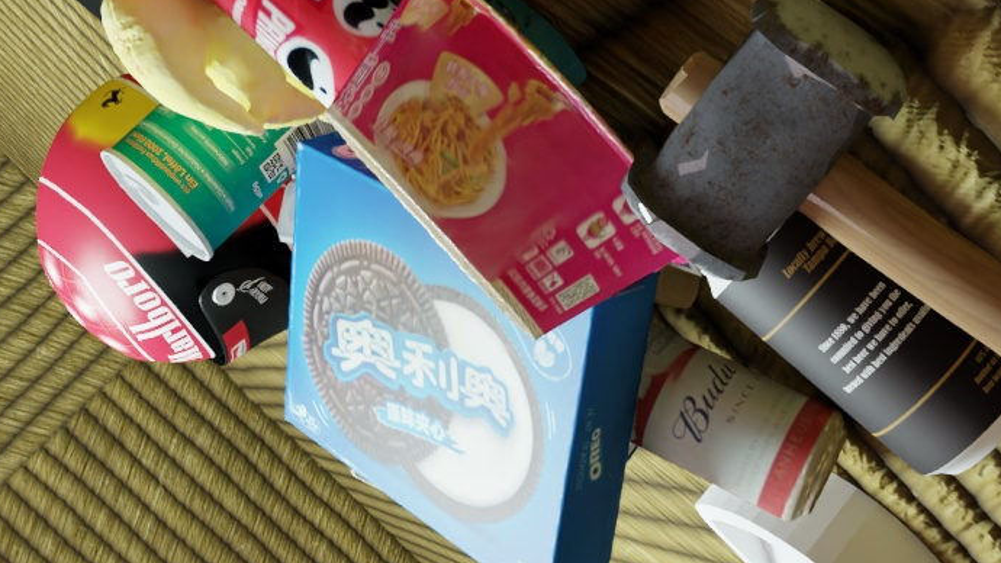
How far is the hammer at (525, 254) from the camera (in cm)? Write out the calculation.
Opposite edges: (406, 185), (678, 259)
Actual size across the view ≈ 17.5 cm
Size in the image = √((678 − 406)² + (259 − 185)²) = 282 px
Focal length ≈ 1330 px
Depth = focal length × actual size ÷ size in the image = 1330 × 17.5 ÷ 282 = 82.5 cm
